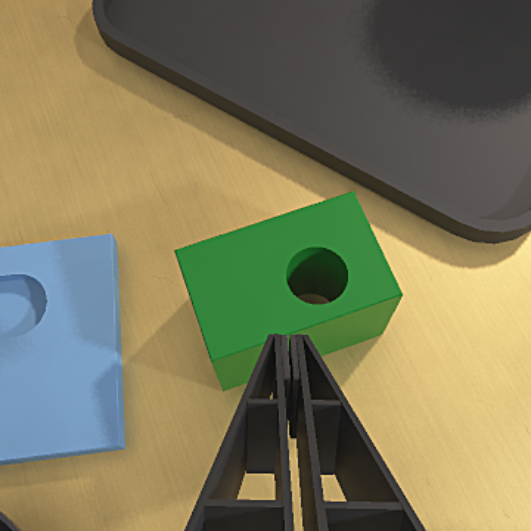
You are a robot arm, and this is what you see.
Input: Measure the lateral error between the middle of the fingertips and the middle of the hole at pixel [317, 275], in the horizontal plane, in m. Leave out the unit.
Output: 0.04
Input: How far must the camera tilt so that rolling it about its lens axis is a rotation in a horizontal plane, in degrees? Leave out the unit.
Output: 23
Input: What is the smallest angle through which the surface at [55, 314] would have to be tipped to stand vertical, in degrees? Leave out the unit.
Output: 90
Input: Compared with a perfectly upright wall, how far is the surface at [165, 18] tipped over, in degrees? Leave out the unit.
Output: 90
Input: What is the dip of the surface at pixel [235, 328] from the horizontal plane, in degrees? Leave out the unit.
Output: 0
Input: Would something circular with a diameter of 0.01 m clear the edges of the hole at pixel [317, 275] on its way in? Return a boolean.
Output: true
